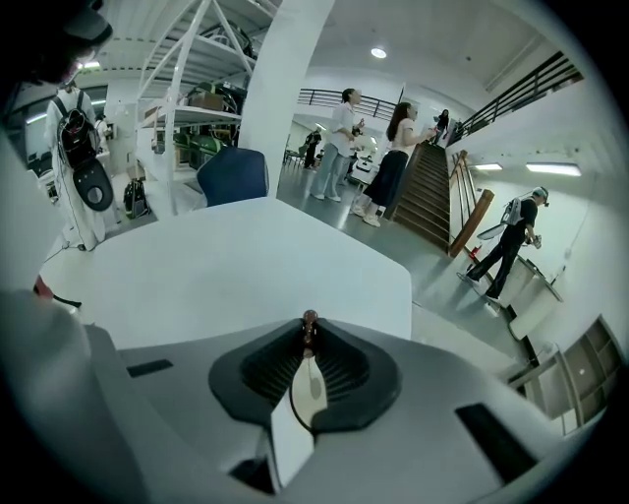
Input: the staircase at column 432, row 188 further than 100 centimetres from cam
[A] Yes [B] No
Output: A
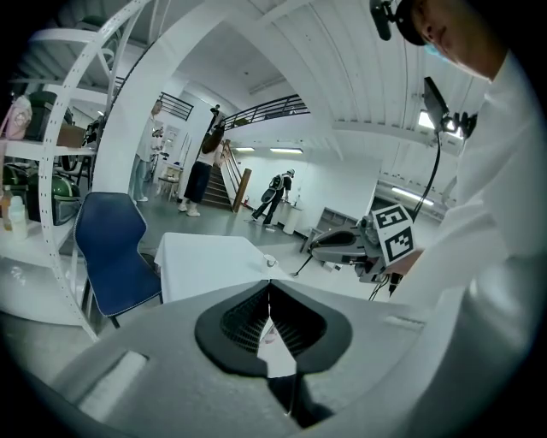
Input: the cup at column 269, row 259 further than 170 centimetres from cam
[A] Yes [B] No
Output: B
